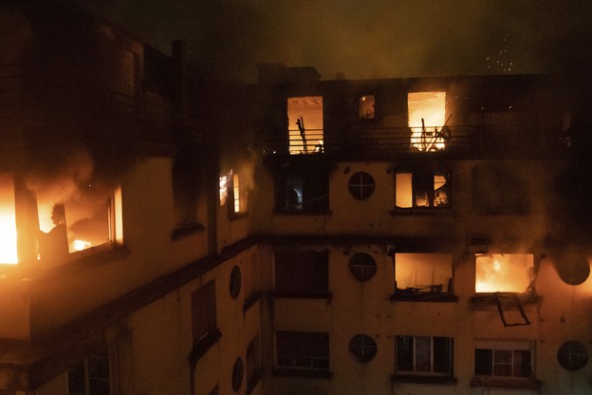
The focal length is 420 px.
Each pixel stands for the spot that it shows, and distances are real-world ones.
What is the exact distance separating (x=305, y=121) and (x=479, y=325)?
9996 mm

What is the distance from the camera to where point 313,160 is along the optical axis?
1508 centimetres

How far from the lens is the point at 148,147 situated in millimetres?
8520

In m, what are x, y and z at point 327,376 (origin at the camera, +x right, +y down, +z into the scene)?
(1.17, 6.51, 15.90)

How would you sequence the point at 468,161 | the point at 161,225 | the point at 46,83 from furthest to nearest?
the point at 468,161 → the point at 161,225 → the point at 46,83

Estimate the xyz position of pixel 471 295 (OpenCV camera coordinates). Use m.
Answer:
(6.15, 3.40, 14.91)

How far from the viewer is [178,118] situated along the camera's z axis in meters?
11.0

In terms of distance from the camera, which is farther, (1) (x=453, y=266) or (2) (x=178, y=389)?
(1) (x=453, y=266)

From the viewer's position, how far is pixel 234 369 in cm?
1338

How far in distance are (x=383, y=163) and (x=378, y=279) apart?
165 inches

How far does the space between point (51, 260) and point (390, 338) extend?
40.4 ft

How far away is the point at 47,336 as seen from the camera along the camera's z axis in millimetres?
6119

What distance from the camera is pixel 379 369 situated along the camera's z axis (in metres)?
15.7

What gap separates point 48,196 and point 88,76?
3.38 m

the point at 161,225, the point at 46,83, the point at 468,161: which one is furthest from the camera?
the point at 468,161

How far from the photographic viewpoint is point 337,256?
15.6 meters

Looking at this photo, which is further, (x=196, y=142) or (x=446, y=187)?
(x=446, y=187)

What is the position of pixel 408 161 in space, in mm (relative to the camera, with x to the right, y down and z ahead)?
(3974, -1279, 14743)

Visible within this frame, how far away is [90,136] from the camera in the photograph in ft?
21.9

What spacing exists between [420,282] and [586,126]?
305 inches

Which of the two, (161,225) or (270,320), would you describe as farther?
(270,320)

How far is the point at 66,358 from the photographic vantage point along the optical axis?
594 cm

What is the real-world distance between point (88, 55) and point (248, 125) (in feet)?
24.0
